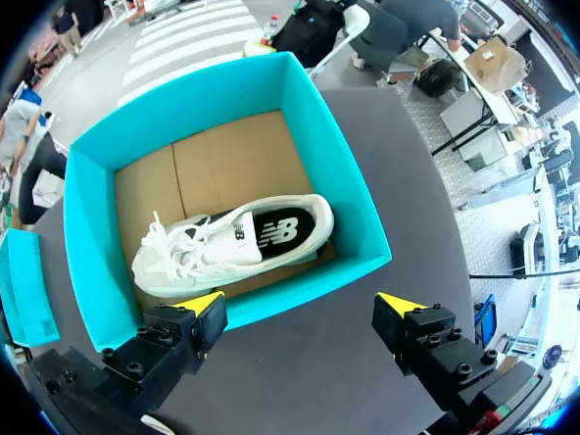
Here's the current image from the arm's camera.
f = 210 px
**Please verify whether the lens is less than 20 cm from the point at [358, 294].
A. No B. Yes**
A. No

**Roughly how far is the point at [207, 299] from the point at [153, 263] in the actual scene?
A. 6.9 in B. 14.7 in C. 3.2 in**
A. 6.9 in

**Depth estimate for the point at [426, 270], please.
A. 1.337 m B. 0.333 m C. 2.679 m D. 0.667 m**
B. 0.333 m

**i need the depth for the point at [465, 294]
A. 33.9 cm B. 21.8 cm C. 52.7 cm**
A. 33.9 cm

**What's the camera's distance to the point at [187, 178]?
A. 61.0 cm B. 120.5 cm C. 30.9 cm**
C. 30.9 cm

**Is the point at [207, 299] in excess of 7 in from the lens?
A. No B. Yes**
A. No

